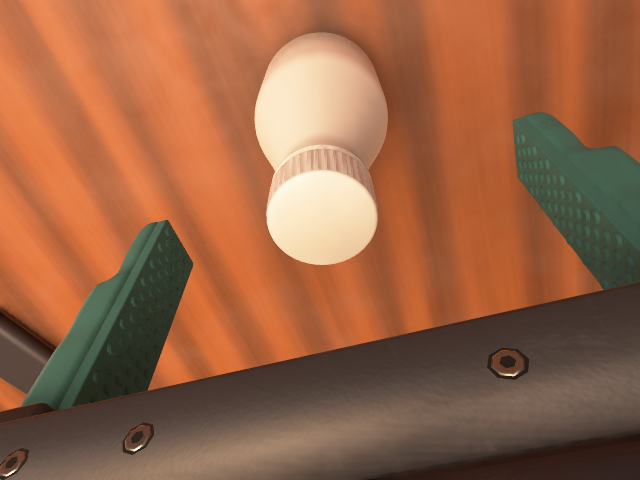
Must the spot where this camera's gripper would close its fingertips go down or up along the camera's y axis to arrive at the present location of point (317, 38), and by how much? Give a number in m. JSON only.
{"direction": "up", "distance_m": 0.079}

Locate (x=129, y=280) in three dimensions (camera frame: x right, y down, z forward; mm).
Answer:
(-53, 11, 130)

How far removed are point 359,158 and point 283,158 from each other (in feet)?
0.099

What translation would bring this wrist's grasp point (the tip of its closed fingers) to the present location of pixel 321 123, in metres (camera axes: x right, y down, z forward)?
(-0.005, -0.027, 0.013)

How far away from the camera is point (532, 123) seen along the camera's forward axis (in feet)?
0.429

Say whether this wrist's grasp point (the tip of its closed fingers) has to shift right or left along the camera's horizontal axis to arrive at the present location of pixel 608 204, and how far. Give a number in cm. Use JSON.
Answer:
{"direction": "right", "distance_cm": 5.2}

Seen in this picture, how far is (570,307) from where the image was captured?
61 millimetres

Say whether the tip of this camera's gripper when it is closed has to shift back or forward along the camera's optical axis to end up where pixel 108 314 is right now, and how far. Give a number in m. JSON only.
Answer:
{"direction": "back", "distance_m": 0.033}

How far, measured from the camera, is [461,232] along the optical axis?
0.984 ft

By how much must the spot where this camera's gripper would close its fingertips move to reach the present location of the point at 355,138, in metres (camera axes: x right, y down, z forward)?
(0.007, -0.023, 0.016)

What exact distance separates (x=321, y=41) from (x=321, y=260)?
0.114 m

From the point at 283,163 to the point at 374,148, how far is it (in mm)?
50

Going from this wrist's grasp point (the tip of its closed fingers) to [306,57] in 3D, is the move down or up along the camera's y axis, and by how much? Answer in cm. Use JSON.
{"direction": "up", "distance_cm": 6.1}

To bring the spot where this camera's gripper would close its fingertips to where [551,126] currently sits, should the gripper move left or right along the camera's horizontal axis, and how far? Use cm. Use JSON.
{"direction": "right", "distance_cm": 5.6}

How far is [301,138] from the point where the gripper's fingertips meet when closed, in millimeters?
27

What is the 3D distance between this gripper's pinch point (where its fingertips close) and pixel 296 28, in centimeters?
12.2

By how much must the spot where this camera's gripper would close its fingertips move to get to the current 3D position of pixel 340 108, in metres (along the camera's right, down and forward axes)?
(0.002, -0.035, 0.020)

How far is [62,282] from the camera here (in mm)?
323

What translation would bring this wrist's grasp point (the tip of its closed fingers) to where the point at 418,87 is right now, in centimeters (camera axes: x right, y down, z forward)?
(4.6, -6.7, 9.6)

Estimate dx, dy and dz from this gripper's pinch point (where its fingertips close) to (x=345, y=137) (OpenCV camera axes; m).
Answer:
(0.003, -0.022, 0.012)
